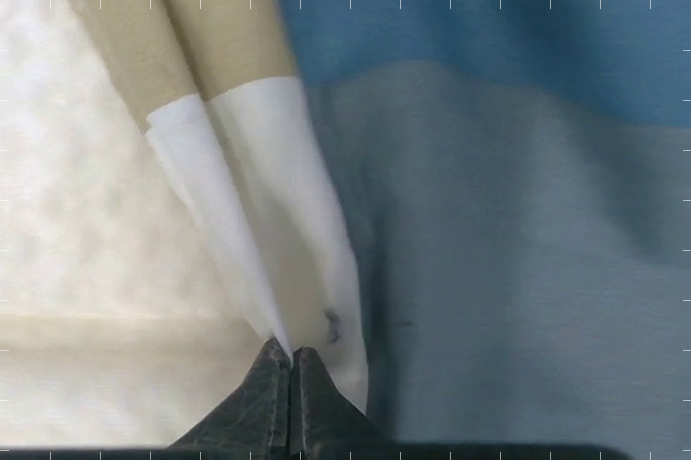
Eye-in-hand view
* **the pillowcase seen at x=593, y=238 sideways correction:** Right 9 centimeters
